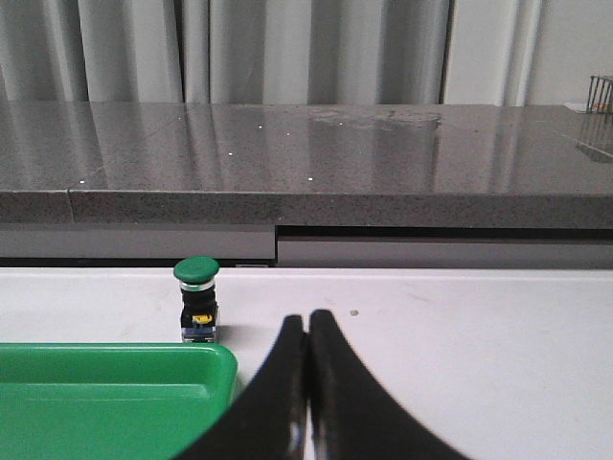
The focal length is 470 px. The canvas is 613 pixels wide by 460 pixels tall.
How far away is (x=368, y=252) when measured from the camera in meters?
0.563

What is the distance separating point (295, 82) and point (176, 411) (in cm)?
87.4

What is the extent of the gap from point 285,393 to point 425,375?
35.1cm

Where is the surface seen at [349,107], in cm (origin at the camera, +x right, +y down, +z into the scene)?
(10.1, -24.6, 104.5)

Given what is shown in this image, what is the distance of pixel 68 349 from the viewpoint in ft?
1.252

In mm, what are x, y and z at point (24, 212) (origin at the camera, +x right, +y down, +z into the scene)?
(-312, -7, 532)

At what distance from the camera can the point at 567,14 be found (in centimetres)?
100.2

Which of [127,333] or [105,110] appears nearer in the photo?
[127,333]

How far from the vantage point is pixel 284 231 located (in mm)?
560

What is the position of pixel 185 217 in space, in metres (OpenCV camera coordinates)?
(-0.132, -0.002, 0.529)

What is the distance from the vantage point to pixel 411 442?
63 mm

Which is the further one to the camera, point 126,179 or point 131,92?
point 131,92

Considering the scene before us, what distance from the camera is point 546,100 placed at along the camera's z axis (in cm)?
107.2

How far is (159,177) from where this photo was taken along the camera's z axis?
0.567 meters

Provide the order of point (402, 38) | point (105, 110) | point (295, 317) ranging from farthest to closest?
point (402, 38) > point (105, 110) > point (295, 317)

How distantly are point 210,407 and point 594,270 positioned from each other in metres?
0.471

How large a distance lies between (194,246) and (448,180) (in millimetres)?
312

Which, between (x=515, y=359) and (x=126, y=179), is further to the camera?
(x=126, y=179)

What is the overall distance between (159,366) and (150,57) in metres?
0.863

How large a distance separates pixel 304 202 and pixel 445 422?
26.2 cm

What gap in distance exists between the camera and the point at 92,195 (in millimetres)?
520

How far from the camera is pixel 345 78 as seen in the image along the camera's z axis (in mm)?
1113

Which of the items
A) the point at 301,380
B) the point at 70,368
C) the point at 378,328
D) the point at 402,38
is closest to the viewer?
the point at 301,380
